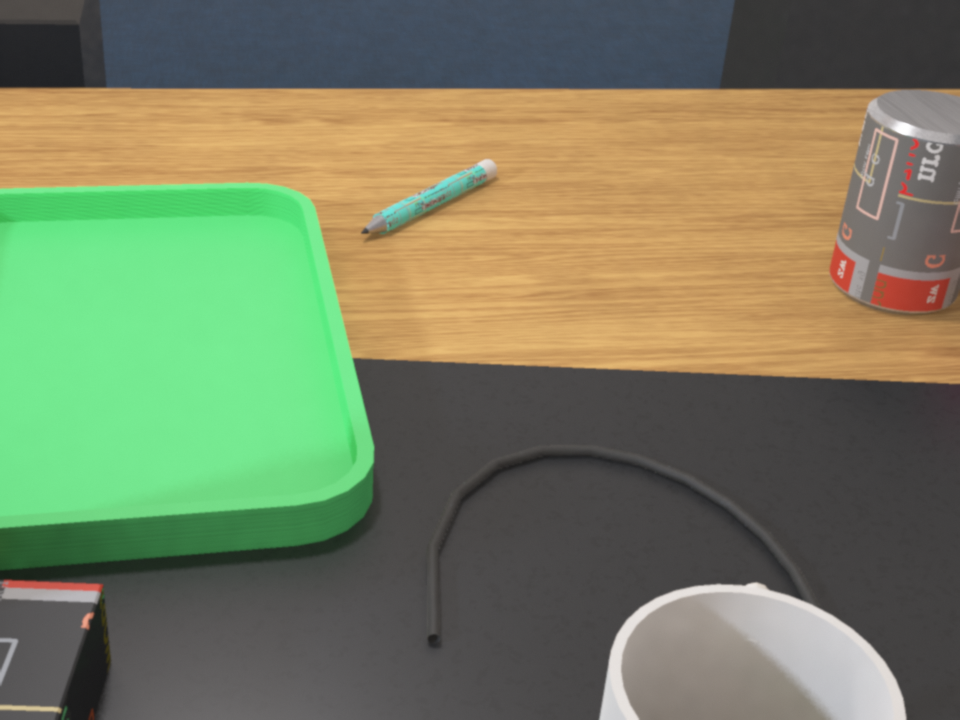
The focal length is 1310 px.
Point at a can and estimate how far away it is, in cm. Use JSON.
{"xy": [903, 207], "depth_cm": 71.4}
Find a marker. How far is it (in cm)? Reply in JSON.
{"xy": [431, 198], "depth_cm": 81.3}
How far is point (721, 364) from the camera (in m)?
0.689
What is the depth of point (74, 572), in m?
0.517
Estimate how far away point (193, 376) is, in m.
0.636
